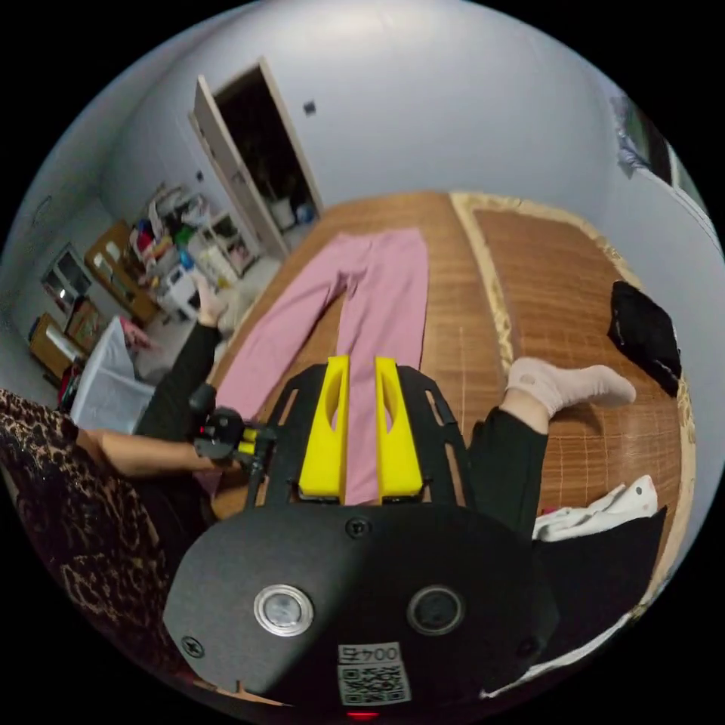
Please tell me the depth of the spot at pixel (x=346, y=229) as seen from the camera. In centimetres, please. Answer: approximately 95.8 cm
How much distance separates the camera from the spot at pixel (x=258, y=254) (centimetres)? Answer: approximately 259.4 cm
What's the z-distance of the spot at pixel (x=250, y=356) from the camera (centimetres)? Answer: approximately 63.0 cm
